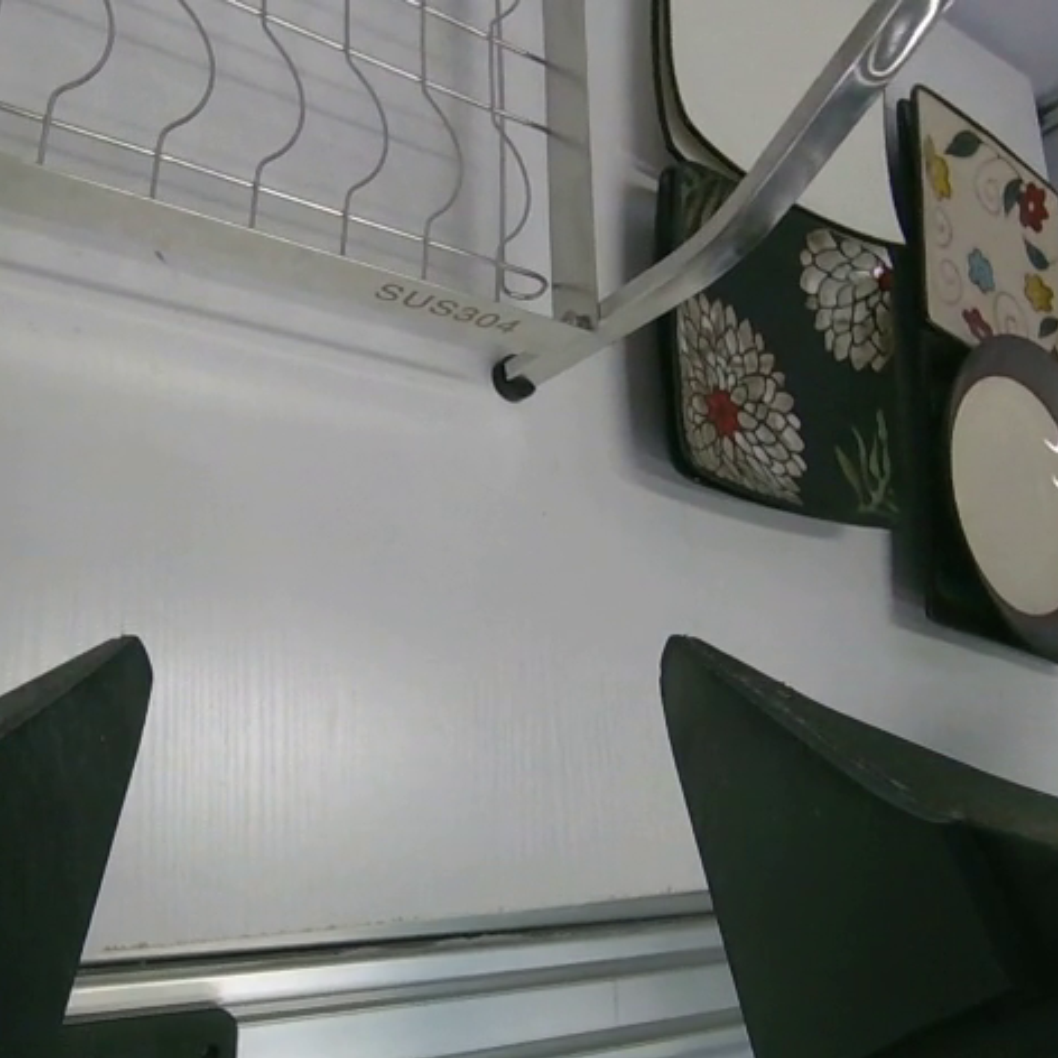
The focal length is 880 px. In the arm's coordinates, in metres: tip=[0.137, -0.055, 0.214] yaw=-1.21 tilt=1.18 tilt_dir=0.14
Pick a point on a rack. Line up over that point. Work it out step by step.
Rack: at (169, 124)
Going straight down, the gripper lands at: (143, 712)
Offset right in the picture ≈ -0.010 m (measured parallel to the ground, though from here the point appears right of the landing spot)
Offset up in the picture ≈ 0.248 m
Picture right, in the arm's axes = (cos(yaw), sin(yaw)) = (cos(-1.21), sin(-1.21)) = (0.353, -0.936)
Picture up, in the arm's axes = (-sin(yaw), cos(yaw)) = (0.936, 0.353)
Move = offset right × picture right + offset up × picture up = -0.010 × (0.353, -0.936) + 0.248 × (0.936, 0.353) = (0.229, 0.097) m
New position = tip + move = (0.137, -0.055) + (0.229, 0.097) = (0.366, 0.042) m
Length of the move = √(0.229² + 0.097²) = 0.249 m
Lined up to begin with (within 0.02 m)? 0.249 ≥ 0.02, so no
